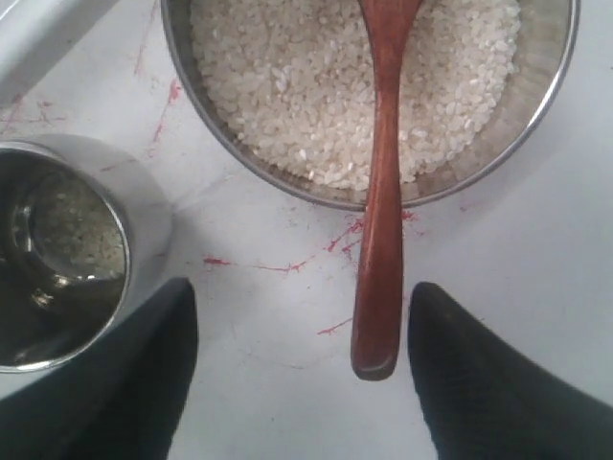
For pointing straight at the steel bowl near x=551, y=86, is the needed shift up or down in the camera frame?
Answer:
up
Left or right of the claw is the steel bowl near x=551, y=86?
Answer:
right
How far is the wooden spoon near x=380, y=241 from my fingertips?
Answer:
roughly 33 mm
How much space is there between your fingertips and the steel cup near x=67, y=249?
Answer:
roughly 133 mm
